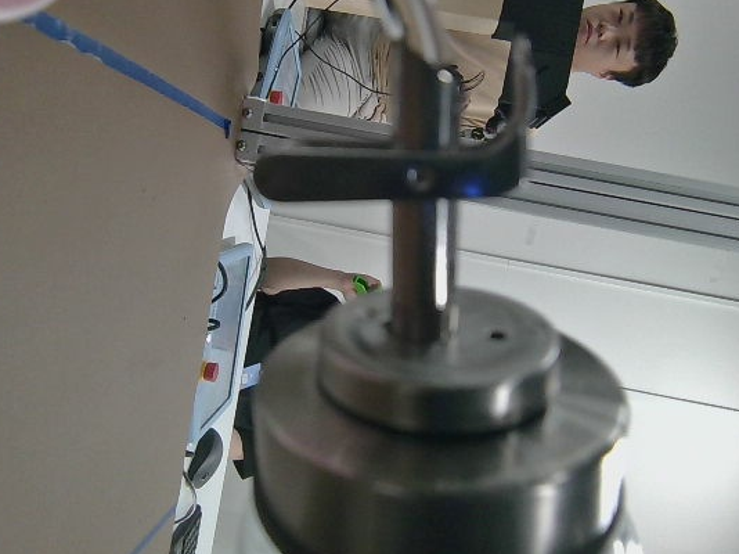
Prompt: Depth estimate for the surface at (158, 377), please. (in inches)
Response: 21.9 in.

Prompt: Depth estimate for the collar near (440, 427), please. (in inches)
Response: 5.3 in.

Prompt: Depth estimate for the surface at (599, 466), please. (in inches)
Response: 5.4 in.

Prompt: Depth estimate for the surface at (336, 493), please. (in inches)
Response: 5.2 in.

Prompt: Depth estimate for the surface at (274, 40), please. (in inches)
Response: 40.3 in.

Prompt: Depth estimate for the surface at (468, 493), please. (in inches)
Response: 4.9 in.

